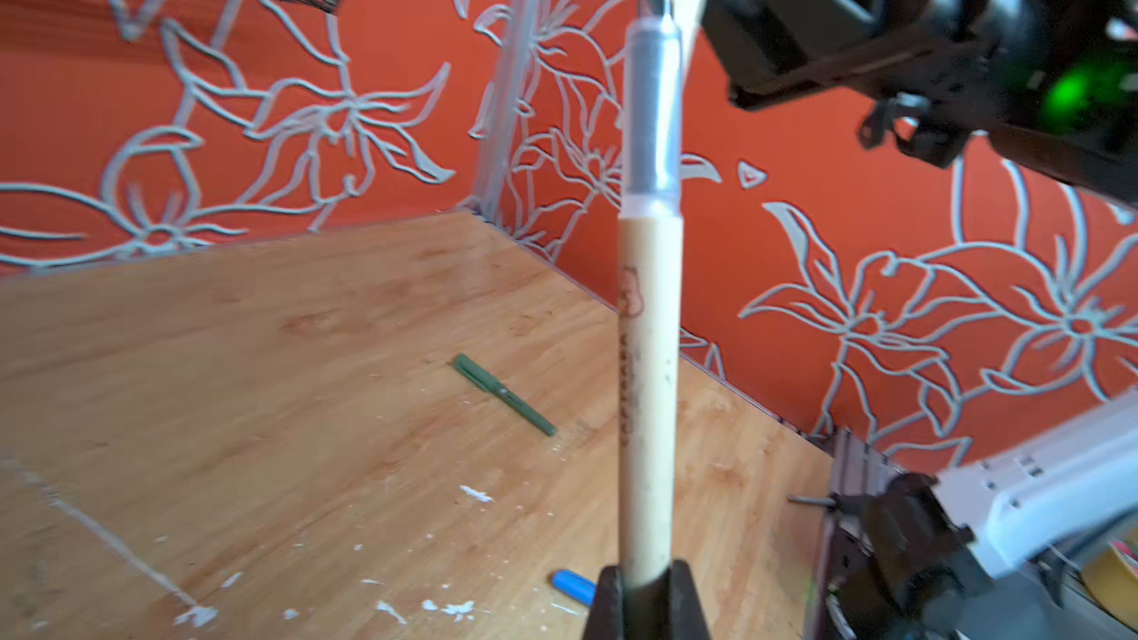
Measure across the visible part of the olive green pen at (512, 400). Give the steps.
True size ≈ 13.6 cm
Endpoints: (455, 358), (554, 432)
Apparent size = √((554 - 455)² + (432 - 358)²) = 124 px
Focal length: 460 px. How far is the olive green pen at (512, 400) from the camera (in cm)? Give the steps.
Depth = focal length · true size / apparent size = 460 · 13.6 / 124 = 50.5 cm
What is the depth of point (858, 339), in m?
0.662
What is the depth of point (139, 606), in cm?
26.4
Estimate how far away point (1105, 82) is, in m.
0.176
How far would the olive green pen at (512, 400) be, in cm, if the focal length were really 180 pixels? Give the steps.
Depth = focal length · true size / apparent size = 180 · 13.6 / 124 = 19.7 cm
